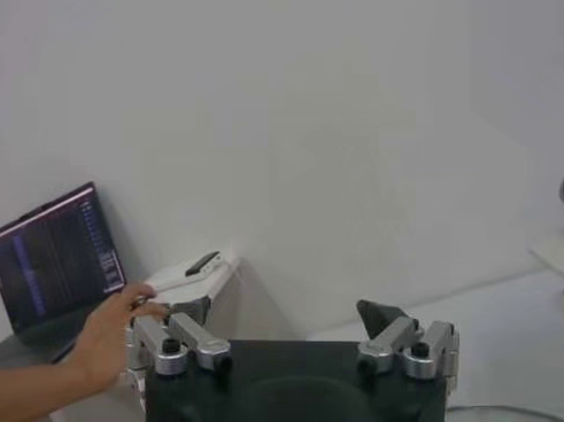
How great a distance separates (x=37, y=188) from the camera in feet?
2.594

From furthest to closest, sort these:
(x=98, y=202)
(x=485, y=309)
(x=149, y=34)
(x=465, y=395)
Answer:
(x=98, y=202)
(x=149, y=34)
(x=485, y=309)
(x=465, y=395)

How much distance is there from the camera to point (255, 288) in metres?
0.750

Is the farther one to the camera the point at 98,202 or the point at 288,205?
the point at 98,202

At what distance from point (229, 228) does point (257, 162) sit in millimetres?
143

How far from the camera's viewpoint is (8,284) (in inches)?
32.56

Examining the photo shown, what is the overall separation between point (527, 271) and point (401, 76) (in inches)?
15.15

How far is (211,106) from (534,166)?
536 mm

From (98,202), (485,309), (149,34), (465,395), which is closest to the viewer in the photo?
(465,395)

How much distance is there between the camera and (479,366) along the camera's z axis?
0.498 m

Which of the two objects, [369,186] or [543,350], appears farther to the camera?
[369,186]

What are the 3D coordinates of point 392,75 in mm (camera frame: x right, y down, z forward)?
(173, -213, 597)

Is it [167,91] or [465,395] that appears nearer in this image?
[465,395]

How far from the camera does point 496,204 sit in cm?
62.1

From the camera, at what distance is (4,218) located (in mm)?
830

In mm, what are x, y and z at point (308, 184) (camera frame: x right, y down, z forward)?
(46, -48, 672)

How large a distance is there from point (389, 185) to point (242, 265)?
315 mm

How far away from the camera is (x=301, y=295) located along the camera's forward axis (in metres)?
0.734

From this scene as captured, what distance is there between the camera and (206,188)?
71.4 cm

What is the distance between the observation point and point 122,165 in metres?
0.736

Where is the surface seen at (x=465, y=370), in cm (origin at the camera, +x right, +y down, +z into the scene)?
(24.1, 21.0, 49.9)

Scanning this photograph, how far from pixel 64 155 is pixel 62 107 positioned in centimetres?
9.6

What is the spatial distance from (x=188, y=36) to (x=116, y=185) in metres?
0.322
